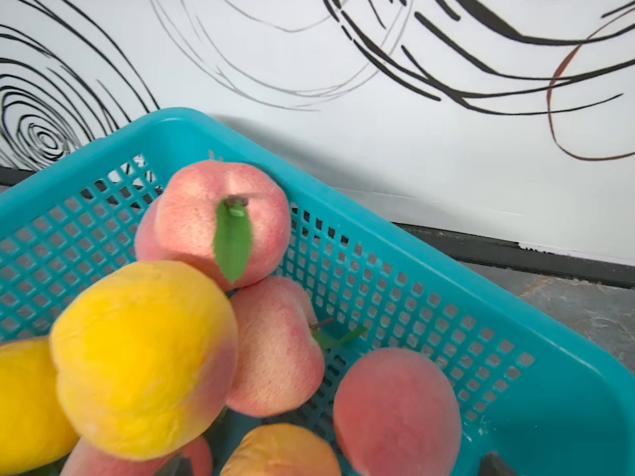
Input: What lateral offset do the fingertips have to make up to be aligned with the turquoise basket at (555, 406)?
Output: Right: 115 millimetres
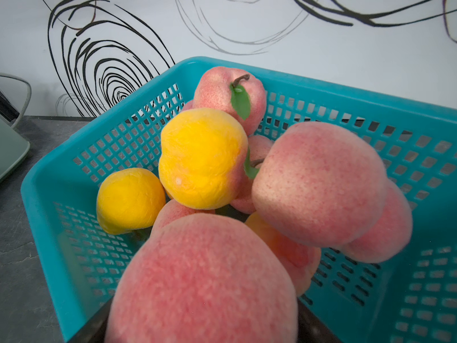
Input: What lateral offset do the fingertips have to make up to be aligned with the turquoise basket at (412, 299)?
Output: Right: 159 millimetres
